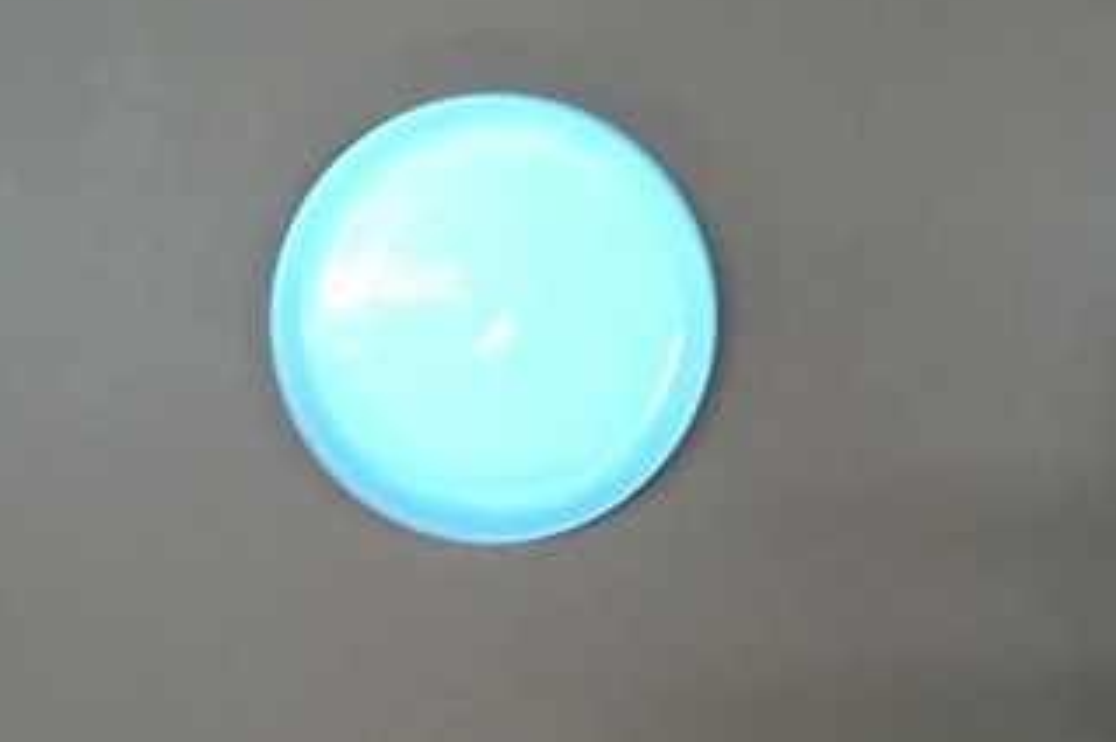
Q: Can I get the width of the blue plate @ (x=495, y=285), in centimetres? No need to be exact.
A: 19 cm
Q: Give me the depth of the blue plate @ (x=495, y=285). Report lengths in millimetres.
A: 576 mm
